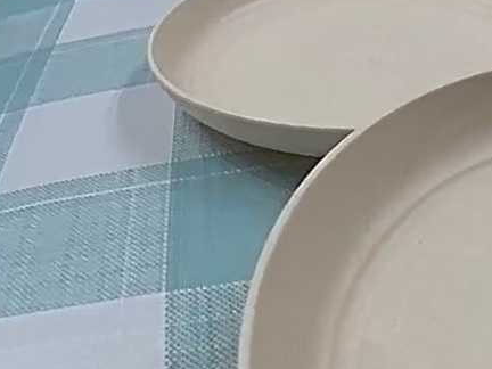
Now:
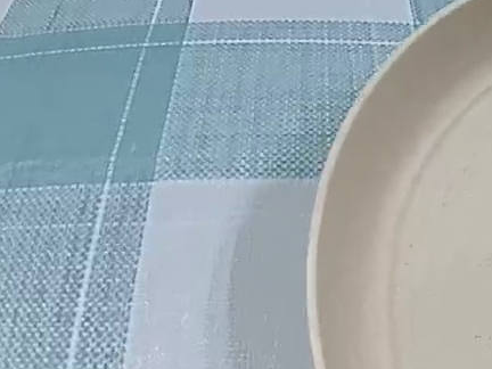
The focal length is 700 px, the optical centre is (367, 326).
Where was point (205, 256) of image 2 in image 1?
[48, 127]
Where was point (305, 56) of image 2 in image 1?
[116, 46]
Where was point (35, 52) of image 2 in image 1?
out of view
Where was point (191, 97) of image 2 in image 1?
[52, 74]
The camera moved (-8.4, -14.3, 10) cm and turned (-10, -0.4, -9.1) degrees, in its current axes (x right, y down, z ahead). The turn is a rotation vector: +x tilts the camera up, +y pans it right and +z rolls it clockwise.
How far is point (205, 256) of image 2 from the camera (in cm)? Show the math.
Same point in image 1: (48, 127)
Lens distortion: too large to triangulate
Depth ≈ 16.5 cm
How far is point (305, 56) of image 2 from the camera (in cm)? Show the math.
Same point in image 1: (116, 46)
Lens distortion: too large to triangulate
Depth ≈ 20.9 cm
